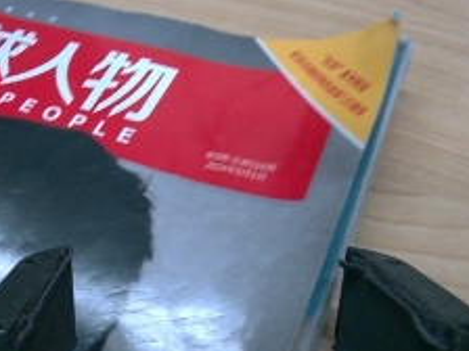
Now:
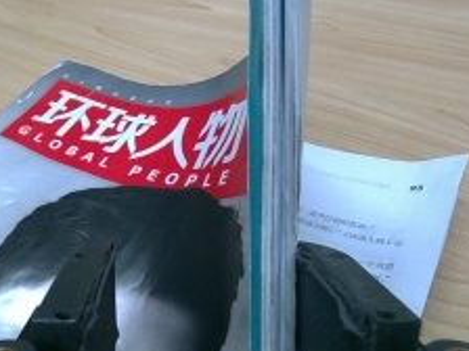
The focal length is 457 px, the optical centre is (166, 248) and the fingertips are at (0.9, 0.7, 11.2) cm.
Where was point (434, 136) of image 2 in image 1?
[373, 20]
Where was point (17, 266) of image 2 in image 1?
out of view
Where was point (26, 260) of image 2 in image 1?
out of view
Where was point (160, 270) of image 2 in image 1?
[32, 221]
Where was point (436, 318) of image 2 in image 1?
[369, 241]
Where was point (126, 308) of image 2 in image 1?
out of view
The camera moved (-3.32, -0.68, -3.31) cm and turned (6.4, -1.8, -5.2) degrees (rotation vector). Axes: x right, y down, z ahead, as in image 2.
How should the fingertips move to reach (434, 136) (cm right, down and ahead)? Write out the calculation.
Match in image 1: (373, 20)
Lens distortion: small
With the camera's turn undone = (373, 20) rotated by (-6.4, 1.8, 5.2) degrees = (398, 97)
Shift in y = 97 − 136 = -39 px
Pixels from centre = 97 − 248 = -151 px
Depth = (focal length × move down − pixels from centre × move ahead) / shift = (457 × (-0.68) − (-151) × (-3.31)) / (-39) = (-310.76 − 499.81) / (-39) = -810.57 / (-39) = 20.8 cm
Right of the camera = (x − centre x) × depth / focal length = (434 − 166) × 20.8 / 457 = 12.2 cm
Down from the camera = (y − centre y) × depth / focal length = (136 − 248) × 20.8 / 457 = -5.1 cm
From the fingertips = (right, down, depth) − fingertips = (12.2, -5.1, 20.8) − (0.9, 0.7, 11.2) = (11.3, -5.8, 9.6) cm
Between the fingers? no
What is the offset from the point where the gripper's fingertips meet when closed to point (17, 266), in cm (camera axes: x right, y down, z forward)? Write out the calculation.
Match in image 1: out of view, so can't triangulate
Depth ≈ 17.3 cm
Right of the camera = (x − centre x) × depth / focal length = (17 − 166) × 17.3 / 457 = -5.6 cm
Down from the camera = (y − centre y) × depth / focal length = (266 − 248) × 17.3 / 457 = 0.7 cm
From the fingertips = (right, down, depth) − fingertips = (-5.6, 0.7, 17.3) − (0.9, 0.7, 11.2) = (-6.5, 0.0, 6.1) cm
Between the fingers? no
